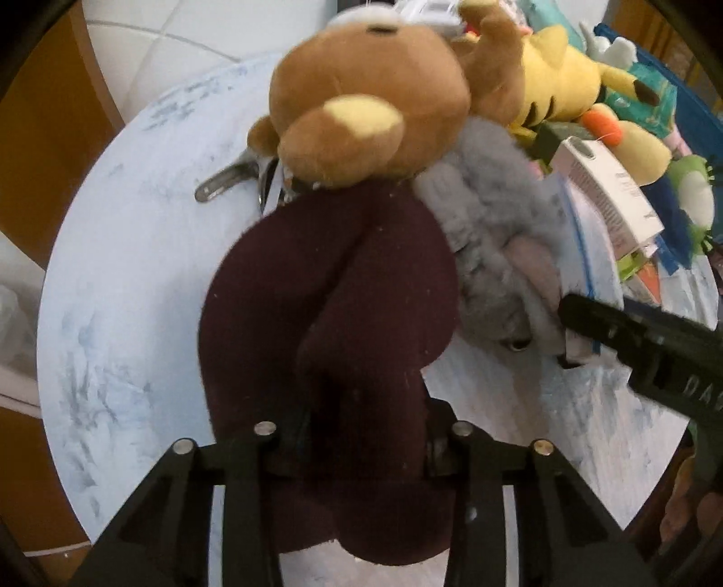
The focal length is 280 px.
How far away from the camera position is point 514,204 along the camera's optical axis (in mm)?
122

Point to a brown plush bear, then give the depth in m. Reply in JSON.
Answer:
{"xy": [371, 94], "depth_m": 0.089}

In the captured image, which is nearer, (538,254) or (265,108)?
(538,254)

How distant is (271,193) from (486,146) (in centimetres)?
14.9

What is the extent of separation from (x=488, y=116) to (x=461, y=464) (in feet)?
0.601

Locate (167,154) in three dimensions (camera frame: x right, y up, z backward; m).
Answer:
(-0.222, 0.175, -0.227)

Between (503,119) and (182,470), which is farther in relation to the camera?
(503,119)

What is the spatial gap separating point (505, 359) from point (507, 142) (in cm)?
13.8

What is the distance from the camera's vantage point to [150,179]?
0.211m

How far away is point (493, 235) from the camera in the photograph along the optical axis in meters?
0.126

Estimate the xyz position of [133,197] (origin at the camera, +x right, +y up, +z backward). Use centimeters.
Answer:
(-23.6, 11.3, -20.1)

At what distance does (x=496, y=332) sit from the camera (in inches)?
5.61

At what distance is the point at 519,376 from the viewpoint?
0.156 meters

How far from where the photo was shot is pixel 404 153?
10.5 cm

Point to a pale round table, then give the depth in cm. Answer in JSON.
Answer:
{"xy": [135, 280], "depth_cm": 16.7}

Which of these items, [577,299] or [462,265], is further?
[462,265]

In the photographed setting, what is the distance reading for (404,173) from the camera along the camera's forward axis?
12.1cm

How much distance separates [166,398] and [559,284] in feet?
0.777

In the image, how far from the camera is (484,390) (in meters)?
0.153

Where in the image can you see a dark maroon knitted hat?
[329, 325]
